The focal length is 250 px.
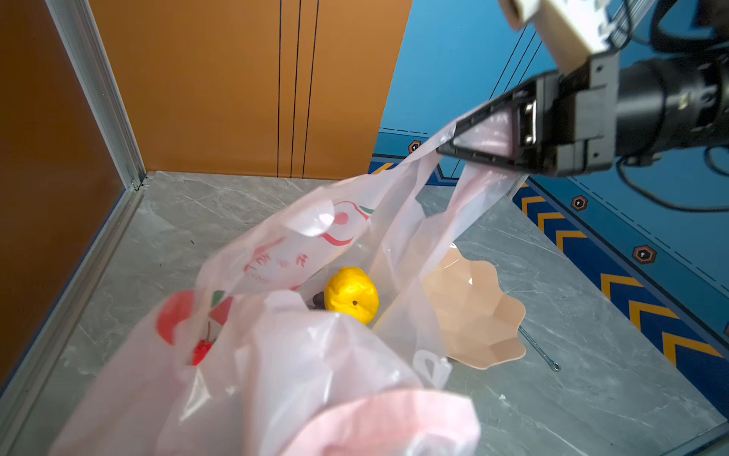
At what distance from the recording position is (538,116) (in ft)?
0.609

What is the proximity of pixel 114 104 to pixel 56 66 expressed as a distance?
0.112 meters

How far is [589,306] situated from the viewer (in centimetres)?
64.1

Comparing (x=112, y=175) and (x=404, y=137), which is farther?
(x=404, y=137)

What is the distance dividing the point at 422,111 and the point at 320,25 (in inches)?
13.48

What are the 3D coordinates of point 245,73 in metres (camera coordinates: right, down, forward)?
(-0.247, -0.310, 0.558)

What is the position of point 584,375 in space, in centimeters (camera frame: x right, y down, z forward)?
(44.1, 27.6, 49.7)

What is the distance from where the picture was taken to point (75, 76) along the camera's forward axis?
1.461ft

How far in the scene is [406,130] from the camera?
75.9cm

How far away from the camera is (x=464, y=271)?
22.41 inches

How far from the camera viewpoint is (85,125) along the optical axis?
0.469 m

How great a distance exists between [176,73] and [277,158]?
26.4 centimetres

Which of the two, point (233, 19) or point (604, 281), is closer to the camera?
point (233, 19)

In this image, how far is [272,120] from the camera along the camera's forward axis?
2.097 ft

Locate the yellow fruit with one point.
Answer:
(351, 294)

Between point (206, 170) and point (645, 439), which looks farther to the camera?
point (206, 170)

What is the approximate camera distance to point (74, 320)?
1.193 feet

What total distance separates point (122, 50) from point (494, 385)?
88.6cm
